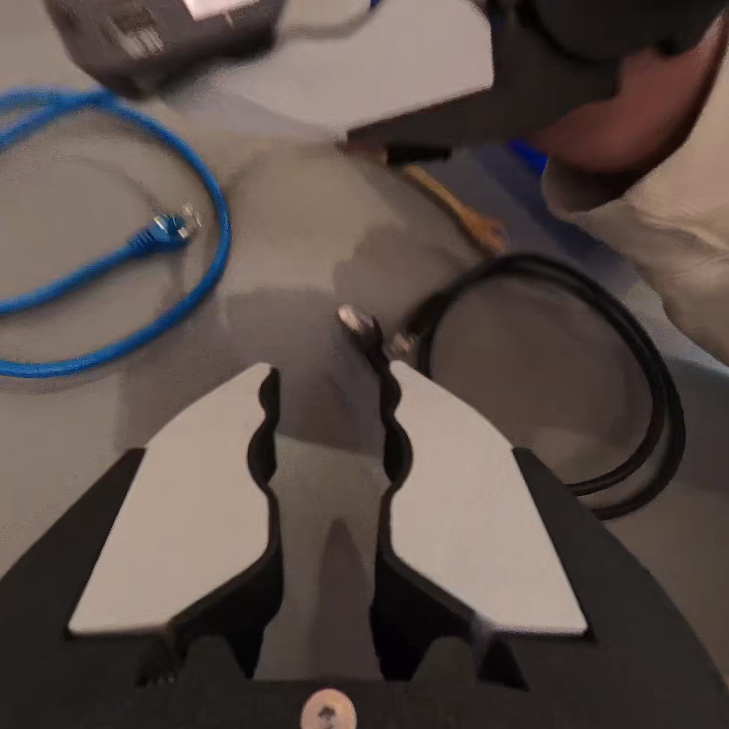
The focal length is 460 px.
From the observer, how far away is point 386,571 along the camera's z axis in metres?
0.069

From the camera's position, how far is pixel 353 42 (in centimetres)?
12.5

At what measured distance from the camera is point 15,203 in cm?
22.7

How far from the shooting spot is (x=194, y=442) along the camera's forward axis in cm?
9.1

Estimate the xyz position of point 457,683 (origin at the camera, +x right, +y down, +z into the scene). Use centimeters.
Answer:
(1.0, 3.6, 5.0)

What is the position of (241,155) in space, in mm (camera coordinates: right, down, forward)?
(-77, -124, 282)

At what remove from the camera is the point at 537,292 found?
0.290 metres

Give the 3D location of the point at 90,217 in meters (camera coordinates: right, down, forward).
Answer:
(-0.144, -0.075, 0.234)

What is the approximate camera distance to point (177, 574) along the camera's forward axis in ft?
0.210

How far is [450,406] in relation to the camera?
0.353ft

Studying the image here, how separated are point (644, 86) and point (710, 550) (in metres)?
0.216

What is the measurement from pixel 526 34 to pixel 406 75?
3.1 cm

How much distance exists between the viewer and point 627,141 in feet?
0.547

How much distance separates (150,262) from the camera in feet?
0.759
